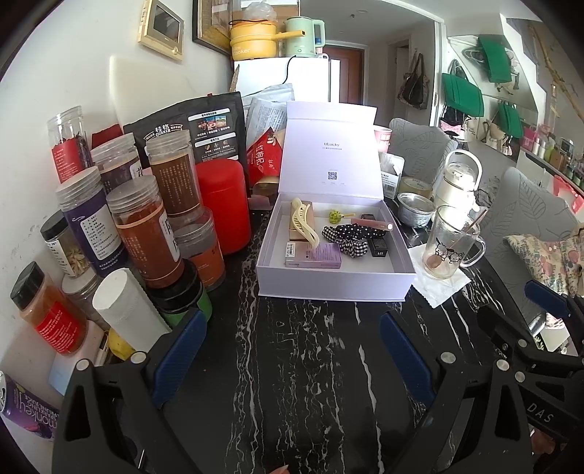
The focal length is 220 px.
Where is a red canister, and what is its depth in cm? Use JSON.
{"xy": [222, 180], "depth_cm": 31.4}
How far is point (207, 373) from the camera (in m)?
0.227
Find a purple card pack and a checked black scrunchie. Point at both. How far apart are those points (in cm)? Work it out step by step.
Purple card pack: at (301, 255), depth ≈ 36.2 cm
Checked black scrunchie: at (349, 236), depth ≈ 38.0 cm
Offset in the image plane ≈ 9.2 cm
Depth offset = 38.0 - 36.2 = 1.8 cm
Distance = sqrt(offset in the image plane^2 + depth offset^2) = sqrt(9.2^2 + 1.8^2) = 9.4 cm
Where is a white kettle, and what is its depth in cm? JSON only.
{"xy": [459, 183], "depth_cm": 36.7}
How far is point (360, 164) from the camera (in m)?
0.461
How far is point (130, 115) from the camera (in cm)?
29.9
